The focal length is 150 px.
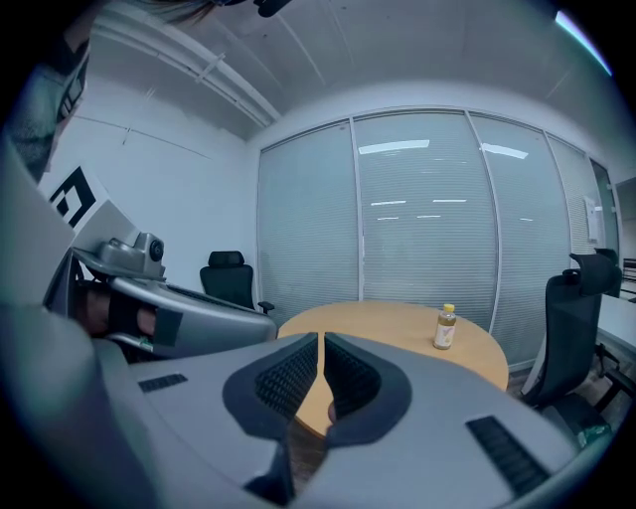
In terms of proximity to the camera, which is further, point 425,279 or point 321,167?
point 321,167

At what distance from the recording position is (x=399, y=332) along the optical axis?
1.948 ft

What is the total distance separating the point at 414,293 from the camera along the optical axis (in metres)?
0.987

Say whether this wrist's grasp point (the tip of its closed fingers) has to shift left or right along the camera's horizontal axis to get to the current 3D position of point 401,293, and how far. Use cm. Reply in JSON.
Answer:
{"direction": "right", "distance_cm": 61.4}

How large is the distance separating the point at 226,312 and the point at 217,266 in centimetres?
154.1

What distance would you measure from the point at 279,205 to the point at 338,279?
90.8 cm

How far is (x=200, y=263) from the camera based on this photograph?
3.915ft

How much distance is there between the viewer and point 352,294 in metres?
1.175

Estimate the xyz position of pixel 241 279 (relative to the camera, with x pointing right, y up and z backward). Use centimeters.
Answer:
(-79.0, -20.7, -140.4)

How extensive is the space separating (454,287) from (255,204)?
6.445 ft

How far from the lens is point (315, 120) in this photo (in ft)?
3.939

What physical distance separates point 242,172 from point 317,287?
5.243ft

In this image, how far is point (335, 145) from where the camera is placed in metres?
1.156

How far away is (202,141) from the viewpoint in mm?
1056

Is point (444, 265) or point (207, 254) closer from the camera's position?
point (444, 265)

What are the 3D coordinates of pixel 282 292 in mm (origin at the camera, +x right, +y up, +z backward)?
(-372, -330, -1435)

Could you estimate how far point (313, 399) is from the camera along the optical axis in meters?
0.294

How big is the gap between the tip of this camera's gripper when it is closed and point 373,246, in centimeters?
108.2

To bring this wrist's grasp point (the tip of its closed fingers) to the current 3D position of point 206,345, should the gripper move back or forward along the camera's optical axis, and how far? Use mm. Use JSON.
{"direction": "back", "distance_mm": 41}

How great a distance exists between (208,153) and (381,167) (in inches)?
66.22

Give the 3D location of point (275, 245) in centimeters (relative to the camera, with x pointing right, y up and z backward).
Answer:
(-44.0, 14.0, -143.7)

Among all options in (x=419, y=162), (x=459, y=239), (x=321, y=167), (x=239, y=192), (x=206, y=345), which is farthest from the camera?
(x=239, y=192)

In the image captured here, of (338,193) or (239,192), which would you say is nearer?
(338,193)

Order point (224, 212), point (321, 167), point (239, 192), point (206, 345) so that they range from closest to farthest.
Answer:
point (206, 345) < point (321, 167) < point (224, 212) < point (239, 192)

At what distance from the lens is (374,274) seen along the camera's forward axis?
1.103m

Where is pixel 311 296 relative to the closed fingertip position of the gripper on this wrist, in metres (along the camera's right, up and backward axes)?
(-0.073, -0.282, -1.210)

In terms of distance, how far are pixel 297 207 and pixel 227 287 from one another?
3.354ft
